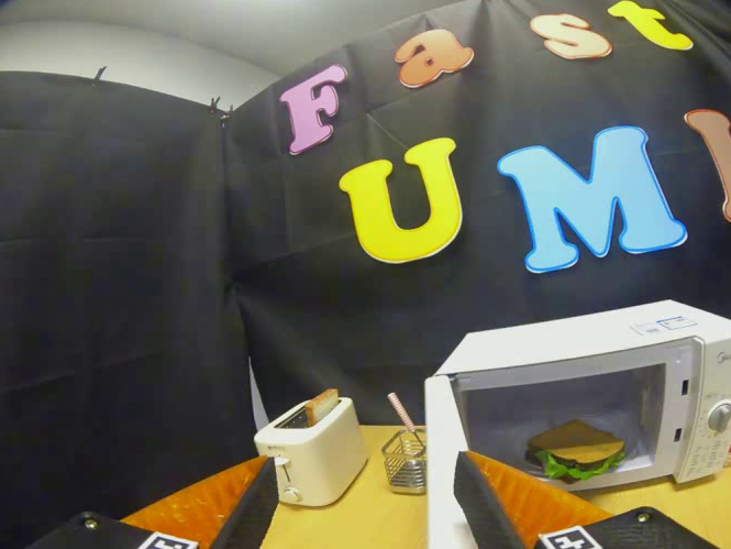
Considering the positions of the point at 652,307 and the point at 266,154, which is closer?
the point at 652,307

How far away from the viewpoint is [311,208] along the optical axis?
98.7 cm

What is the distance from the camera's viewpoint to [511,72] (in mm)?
696

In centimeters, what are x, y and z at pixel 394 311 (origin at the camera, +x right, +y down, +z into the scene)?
(6.8, 10.2, 85.6)

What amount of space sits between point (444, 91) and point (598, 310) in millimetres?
694

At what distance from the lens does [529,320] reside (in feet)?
2.282

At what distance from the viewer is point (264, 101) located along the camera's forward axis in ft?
3.714

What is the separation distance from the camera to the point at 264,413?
1034mm

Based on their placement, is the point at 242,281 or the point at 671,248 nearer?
the point at 671,248

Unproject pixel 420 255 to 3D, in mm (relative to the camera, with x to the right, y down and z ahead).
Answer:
(126, -51, 827)

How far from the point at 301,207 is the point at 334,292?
29.8 centimetres

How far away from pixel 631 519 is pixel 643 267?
0.699 meters

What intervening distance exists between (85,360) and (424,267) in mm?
830

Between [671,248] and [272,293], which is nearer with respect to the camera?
[671,248]

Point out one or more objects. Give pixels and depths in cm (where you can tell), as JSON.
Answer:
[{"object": "white toaster", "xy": [313, 450], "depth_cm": 47.4}, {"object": "small wire basket", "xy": [406, 459]}, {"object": "white microwave", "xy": [642, 349], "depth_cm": 28.8}, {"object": "sandwich", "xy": [578, 450], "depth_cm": 36.1}]

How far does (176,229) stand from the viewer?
0.935 meters

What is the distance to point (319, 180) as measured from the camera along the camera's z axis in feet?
3.221

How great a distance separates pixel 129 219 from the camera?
81.4 cm
